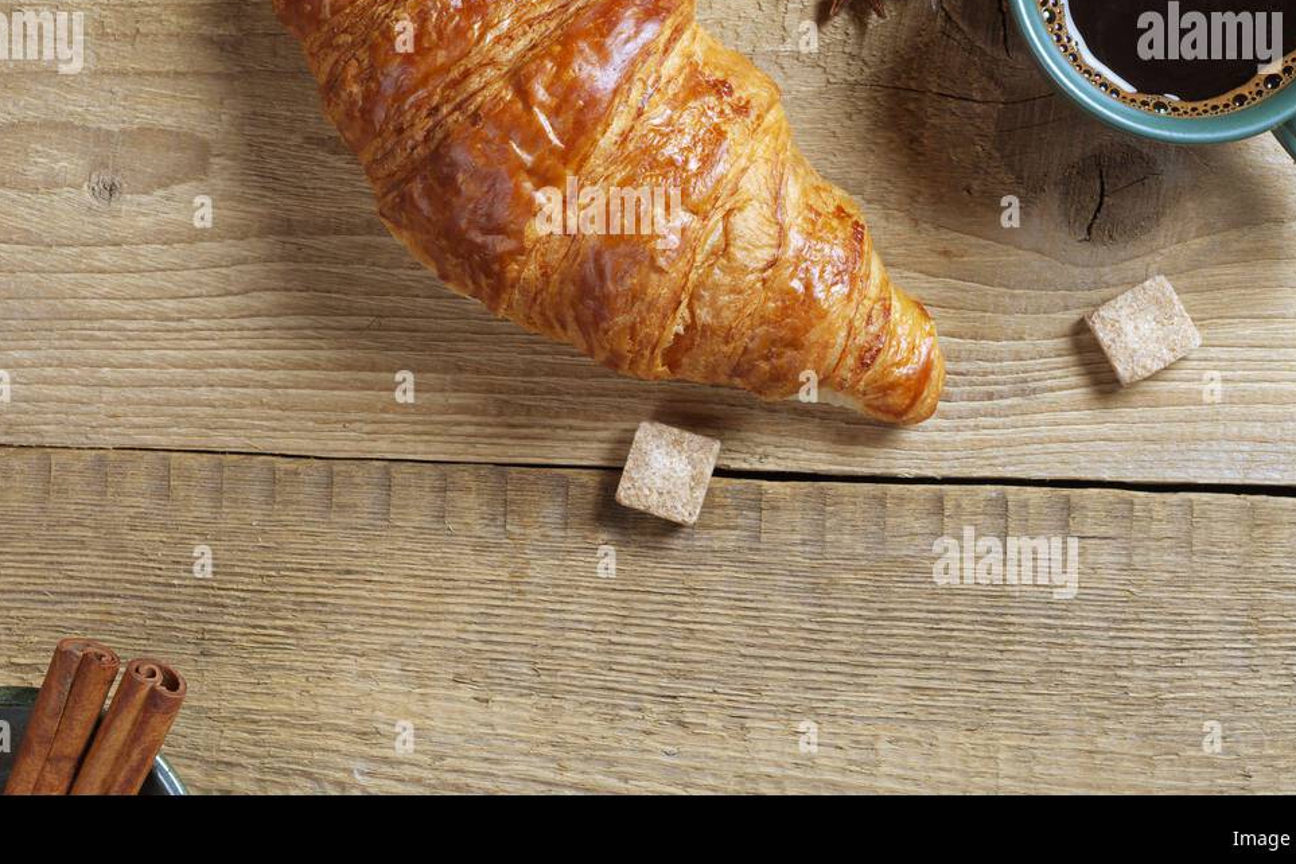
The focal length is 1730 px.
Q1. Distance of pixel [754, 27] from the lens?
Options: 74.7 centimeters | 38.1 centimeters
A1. 38.1 centimeters

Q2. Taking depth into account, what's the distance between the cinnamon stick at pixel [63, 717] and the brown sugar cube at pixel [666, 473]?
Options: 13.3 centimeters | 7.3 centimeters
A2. 13.3 centimeters

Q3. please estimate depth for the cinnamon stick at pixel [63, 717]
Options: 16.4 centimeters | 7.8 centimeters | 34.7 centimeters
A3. 34.7 centimeters

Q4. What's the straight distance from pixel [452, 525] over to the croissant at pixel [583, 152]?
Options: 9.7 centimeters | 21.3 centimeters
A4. 9.7 centimeters

